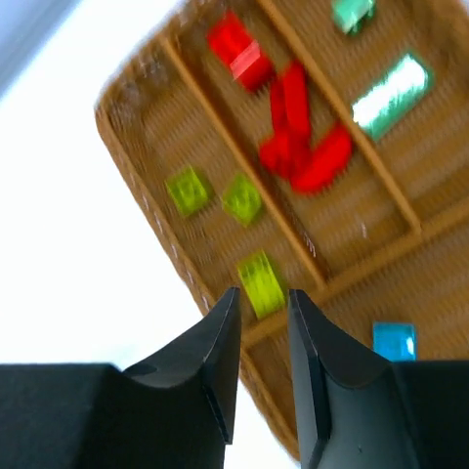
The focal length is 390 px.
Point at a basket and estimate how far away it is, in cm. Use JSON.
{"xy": [466, 202], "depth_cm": 26.1}
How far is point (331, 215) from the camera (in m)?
0.344
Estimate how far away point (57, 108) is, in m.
0.455
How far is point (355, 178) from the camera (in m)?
0.335
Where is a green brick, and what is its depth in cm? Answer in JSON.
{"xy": [189, 188], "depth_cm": 36.7}
